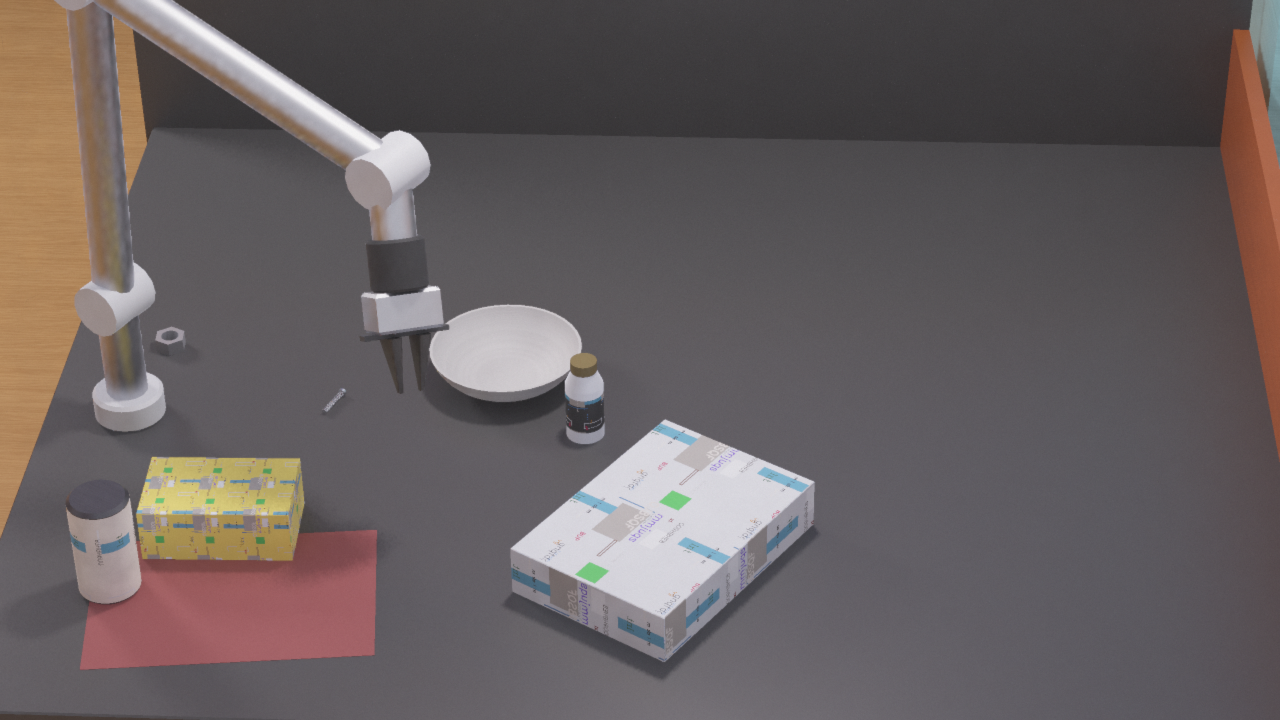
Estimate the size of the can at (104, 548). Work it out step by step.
Actual span ≈ 13.3 cm
Edge pixels: (94, 480), (112, 603)
Span in pixels = √((112 − 94)² + (603 − 480)²) = 124 px
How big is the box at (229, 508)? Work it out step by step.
Actual span ≈ 17.5 cm
Edge pixels: (138, 508), (302, 509)
Span in pixels = √((302 − 138)² + (509 − 508)²) = 164 px
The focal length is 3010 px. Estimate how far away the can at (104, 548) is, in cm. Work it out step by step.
Distance = focal length × actual span ÷ span in pixels = 3010 × 13.3 ÷ 124 = 322.8 cm
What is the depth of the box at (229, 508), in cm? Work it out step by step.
Distance = focal length × actual span ÷ span in pixels = 3010 × 17.5 ÷ 164 = 321.2 cm
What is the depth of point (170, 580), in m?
3.21
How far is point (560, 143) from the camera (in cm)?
393.5
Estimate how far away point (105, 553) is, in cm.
313.3
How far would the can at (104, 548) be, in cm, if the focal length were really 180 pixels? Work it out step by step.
Distance = focal length × actual span ÷ span in pixels = 180 × 13.3 ÷ 124 = 19.3 cm
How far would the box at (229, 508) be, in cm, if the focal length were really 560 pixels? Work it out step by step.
Distance = focal length × actual span ÷ span in pixels = 560 × 17.5 ÷ 164 = 59.8 cm
